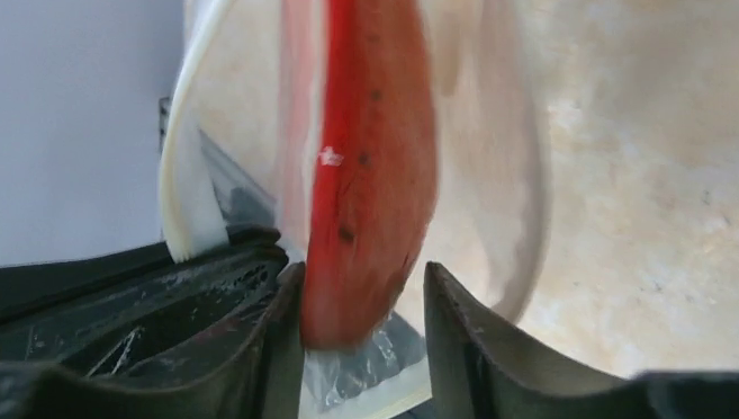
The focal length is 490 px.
Prompt: nearer the camera? the spot at (738, 348) or the spot at (557, 338)
Tell me briefly.
Response: Looks like the spot at (738, 348).

Prompt: How far is the spot at (517, 10) from me, looking through this camera? A rough figure will do. Tell me briefly.
Response: About 24 centimetres.

Prompt: From where this photo was taken, how far away is the spot at (219, 52)? A rough figure will do. Tell me briefly.
Response: It's 49 centimetres away.

Prompt: From this vantage point, how far off is the spot at (561, 144)? A rough figure will do. Tell me briefly.
Response: Depth: 24 centimetres.

Prompt: Which one is deeper in the image, the spot at (439, 354) or the spot at (646, 123)? Tell me briefly.
Response: It's the spot at (646, 123).

